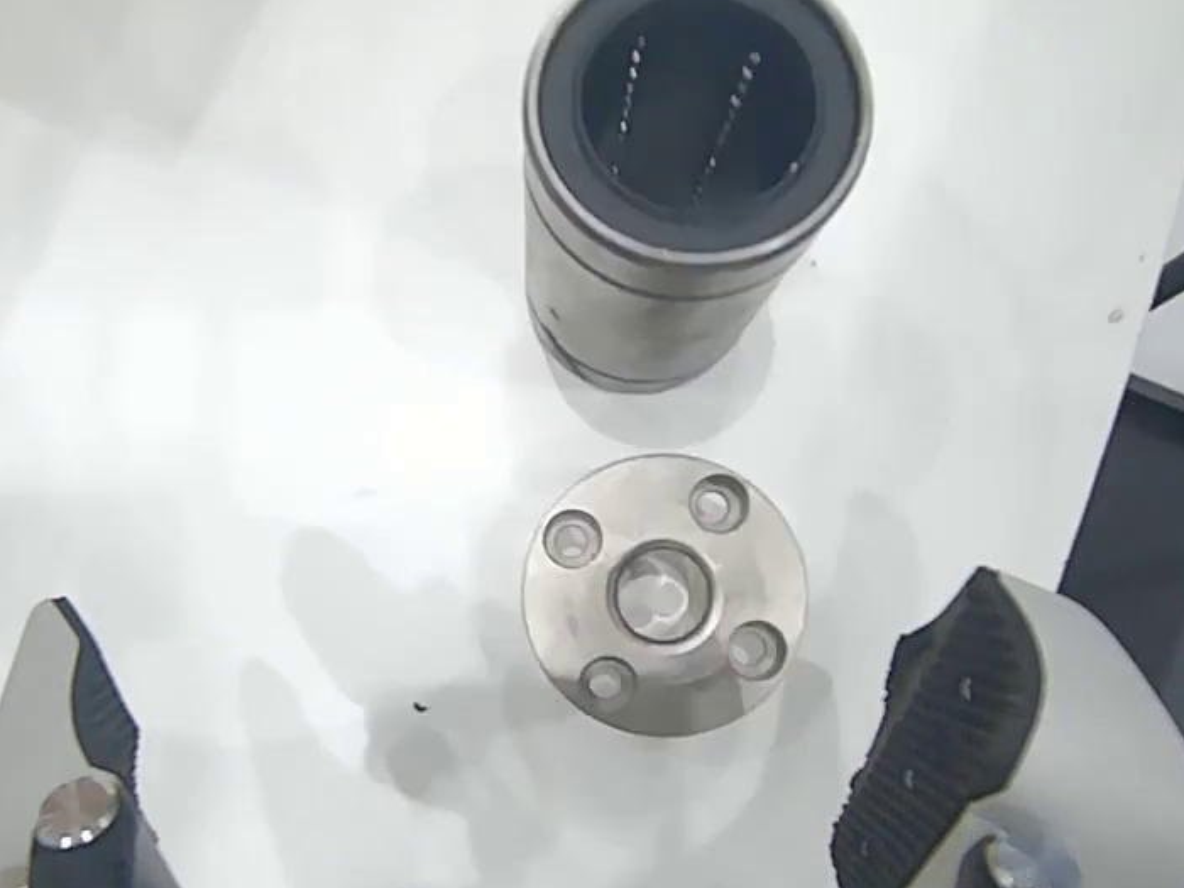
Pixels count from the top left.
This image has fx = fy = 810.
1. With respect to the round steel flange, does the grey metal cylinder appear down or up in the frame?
up
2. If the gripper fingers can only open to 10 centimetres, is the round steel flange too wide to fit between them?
nope
